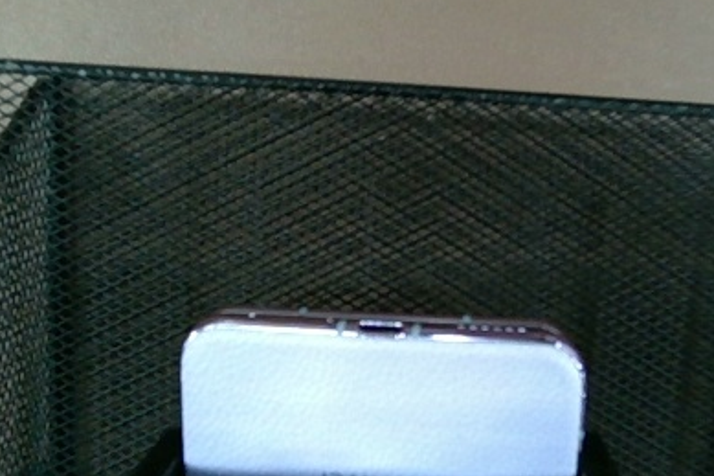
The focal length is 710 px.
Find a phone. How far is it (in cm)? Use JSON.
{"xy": [380, 462], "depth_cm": 13.1}
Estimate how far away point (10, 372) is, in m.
0.216
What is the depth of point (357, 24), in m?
0.234
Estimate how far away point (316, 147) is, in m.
0.235
